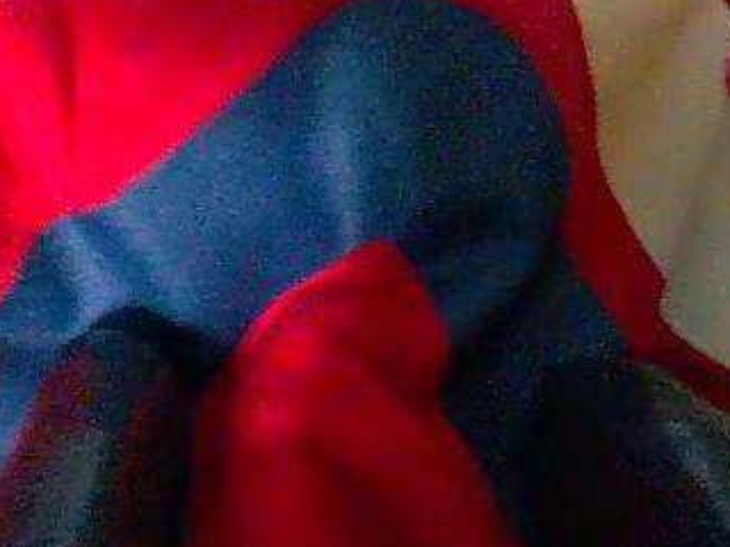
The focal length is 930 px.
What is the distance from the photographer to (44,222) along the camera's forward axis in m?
0.091

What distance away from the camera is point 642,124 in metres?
0.108

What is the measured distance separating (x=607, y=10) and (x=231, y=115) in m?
0.046

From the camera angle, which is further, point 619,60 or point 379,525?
point 619,60

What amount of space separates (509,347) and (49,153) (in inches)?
2.05

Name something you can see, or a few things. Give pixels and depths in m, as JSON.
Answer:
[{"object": "red cloth", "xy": [334, 447], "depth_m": 0.080}]

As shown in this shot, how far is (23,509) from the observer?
65 millimetres

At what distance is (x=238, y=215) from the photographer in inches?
3.64

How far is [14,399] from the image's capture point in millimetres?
92

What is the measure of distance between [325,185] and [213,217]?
0.039 feet

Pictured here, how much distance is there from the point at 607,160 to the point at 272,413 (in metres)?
0.050

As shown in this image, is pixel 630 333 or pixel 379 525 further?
pixel 630 333

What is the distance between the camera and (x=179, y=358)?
3.74 inches

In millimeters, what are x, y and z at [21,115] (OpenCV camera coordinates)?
(-34, -16, 89)

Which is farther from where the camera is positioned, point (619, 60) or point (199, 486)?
point (619, 60)

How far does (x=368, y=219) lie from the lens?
0.092m

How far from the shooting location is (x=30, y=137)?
0.295ft

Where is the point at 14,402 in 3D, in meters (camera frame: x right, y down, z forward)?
(-0.036, 0.013, 0.092)
